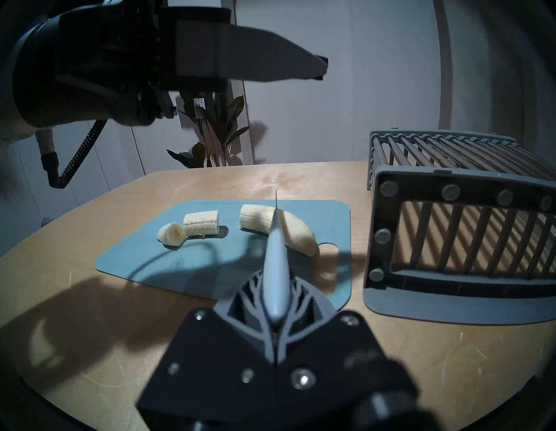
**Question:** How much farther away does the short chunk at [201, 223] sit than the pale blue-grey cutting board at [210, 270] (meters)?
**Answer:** Approximately 0.042 meters.

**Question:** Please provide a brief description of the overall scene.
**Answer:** A light wooden table holds a blue-green cutting board with pieces of peeled banana on it, and a grey and black slatted rack stands to the right. A gripper holding a blade-like tool is in the foreground, and part of another robotic arm extends in from the upper left. A leafy plant and pale panels are visible in the background.

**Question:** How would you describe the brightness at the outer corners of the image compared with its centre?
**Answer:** The corners are noticeably darker.

